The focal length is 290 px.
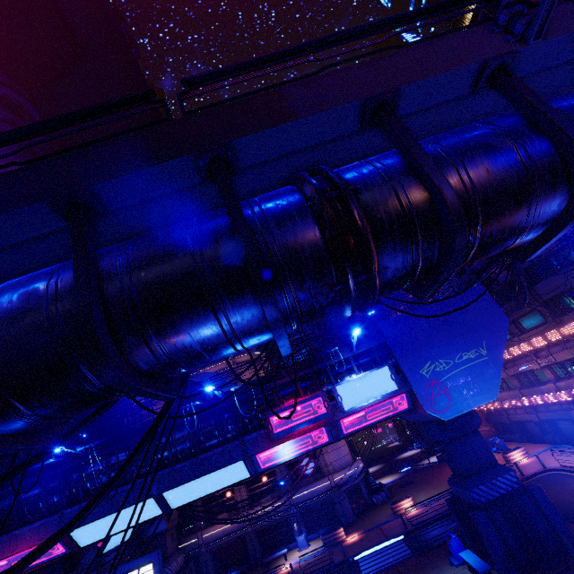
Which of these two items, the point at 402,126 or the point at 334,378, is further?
the point at 334,378

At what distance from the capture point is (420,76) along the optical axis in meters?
3.24

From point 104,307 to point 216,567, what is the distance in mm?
39863

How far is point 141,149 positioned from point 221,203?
107 centimetres

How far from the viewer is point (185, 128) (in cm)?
320

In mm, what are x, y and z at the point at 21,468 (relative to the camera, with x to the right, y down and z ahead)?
(-3359, 2294, 3625)

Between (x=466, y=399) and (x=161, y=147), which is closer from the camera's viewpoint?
(x=161, y=147)

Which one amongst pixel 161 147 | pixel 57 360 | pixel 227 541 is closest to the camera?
pixel 57 360

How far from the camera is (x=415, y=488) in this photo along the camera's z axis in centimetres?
3266

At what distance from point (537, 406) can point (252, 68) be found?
39.7 meters

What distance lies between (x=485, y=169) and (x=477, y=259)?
114 centimetres

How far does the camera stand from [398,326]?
697 inches

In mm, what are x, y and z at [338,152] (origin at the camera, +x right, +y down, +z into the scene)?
(675, -1767, 3758)

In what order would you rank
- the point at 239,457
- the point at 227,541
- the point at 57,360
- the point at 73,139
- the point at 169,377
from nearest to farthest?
the point at 57,360
the point at 169,377
the point at 239,457
the point at 227,541
the point at 73,139

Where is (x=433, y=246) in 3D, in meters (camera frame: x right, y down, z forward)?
(1.57, -0.44, 3.08)

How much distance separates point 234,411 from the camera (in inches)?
650

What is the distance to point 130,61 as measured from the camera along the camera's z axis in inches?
1911

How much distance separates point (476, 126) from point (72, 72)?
205 feet

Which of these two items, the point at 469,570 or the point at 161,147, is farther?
the point at 469,570

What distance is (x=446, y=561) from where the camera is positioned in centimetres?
1742

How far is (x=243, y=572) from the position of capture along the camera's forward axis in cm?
2891

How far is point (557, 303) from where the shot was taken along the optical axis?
23750 mm

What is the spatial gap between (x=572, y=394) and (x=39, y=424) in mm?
34726
